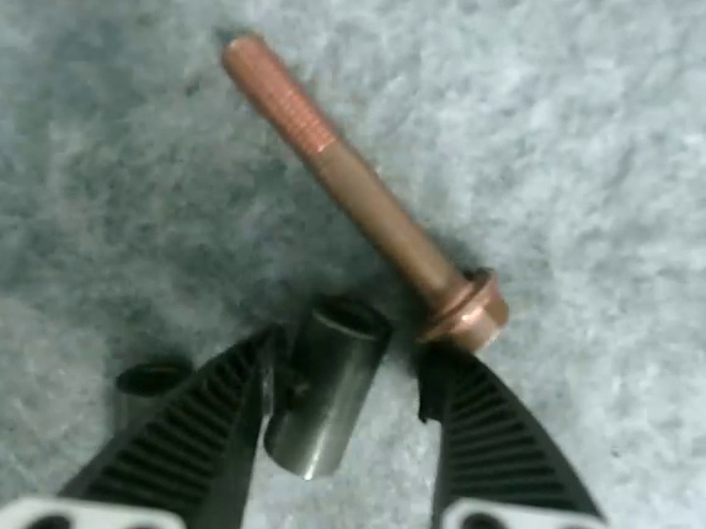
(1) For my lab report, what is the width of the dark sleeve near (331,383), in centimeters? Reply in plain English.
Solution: The breadth of the dark sleeve near (331,383) is about 1.7 centimeters.
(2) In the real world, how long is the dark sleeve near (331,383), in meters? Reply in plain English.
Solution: Measured along its longest side, the dark sleeve near (331,383) is about 0.039 meters.
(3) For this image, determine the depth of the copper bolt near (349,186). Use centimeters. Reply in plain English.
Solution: The depth of the copper bolt near (349,186) is 12.0 centimeters.
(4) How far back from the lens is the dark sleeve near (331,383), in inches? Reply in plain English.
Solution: Measured from the camera, the dark sleeve near (331,383) is 4.5 inches away.
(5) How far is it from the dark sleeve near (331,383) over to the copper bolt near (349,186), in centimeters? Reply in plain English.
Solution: The 3D distance between the dark sleeve near (331,383) and the copper bolt near (349,186) comes to 4.2 centimeters.
